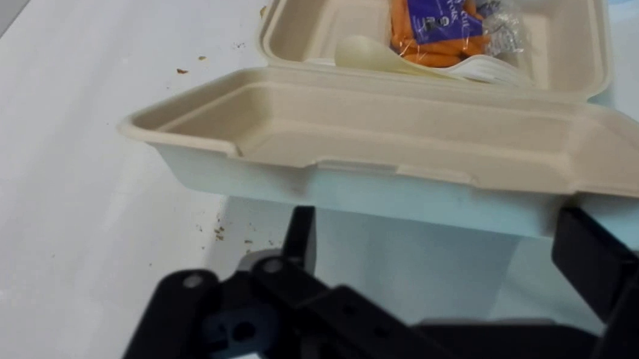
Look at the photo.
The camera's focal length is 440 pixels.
hey which is further back, the surface at (x=176, y=286) or the carrot bag at (x=440, y=20)

the carrot bag at (x=440, y=20)

Which is the more faraway one, the surface at (x=609, y=349) or the surface at (x=6, y=314)?

the surface at (x=6, y=314)

How much distance separates the camera from the surface at (x=366, y=335)?

around 8.4 cm

I'd like the distance from the camera to the surface at (x=118, y=91).

around 35.6 cm

